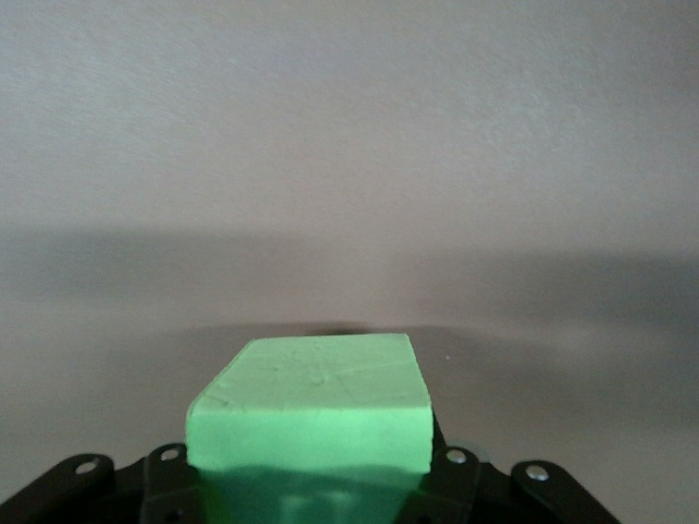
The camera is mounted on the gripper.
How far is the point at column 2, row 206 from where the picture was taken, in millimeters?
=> 183
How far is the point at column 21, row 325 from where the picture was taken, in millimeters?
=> 194
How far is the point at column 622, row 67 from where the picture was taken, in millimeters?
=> 168
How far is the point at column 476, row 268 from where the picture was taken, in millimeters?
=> 186
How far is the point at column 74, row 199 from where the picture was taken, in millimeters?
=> 182
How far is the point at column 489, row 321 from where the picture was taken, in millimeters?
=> 191
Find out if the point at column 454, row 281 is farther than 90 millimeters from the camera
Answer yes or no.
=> Yes
